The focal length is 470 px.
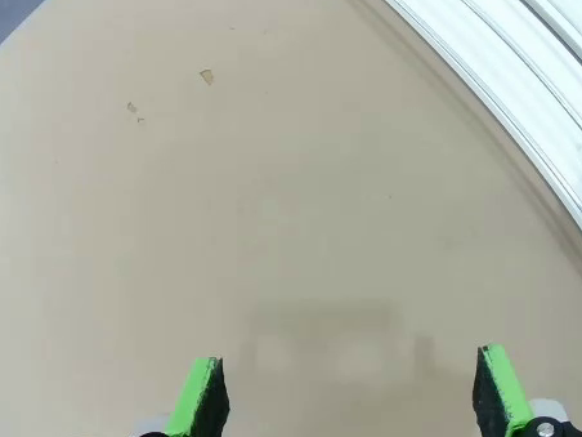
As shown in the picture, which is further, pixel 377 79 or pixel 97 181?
pixel 97 181

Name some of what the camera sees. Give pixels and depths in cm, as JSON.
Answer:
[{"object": "rack", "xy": [537, 74], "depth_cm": 23.1}]

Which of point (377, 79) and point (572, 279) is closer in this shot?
point (572, 279)

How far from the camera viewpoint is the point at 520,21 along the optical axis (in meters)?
0.240

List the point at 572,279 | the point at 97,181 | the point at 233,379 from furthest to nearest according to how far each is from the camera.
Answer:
the point at 97,181
the point at 233,379
the point at 572,279

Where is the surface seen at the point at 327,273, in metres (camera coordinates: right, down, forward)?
(0.020, 0.030, 0.252)

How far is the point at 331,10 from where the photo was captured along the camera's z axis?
0.274 m

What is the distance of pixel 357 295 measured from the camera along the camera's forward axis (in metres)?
0.247

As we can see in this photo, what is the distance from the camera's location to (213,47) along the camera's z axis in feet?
0.954

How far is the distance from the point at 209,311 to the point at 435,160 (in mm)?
155

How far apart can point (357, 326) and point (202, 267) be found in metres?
0.096

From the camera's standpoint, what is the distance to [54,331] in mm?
289

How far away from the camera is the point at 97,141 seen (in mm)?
302

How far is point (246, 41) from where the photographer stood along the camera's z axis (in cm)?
28.5

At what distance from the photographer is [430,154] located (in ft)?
0.814

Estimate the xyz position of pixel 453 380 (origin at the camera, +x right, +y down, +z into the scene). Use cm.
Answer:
(8.7, 8.6, 22.8)

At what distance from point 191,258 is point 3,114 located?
0.223 meters

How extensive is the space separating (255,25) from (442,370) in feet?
0.779
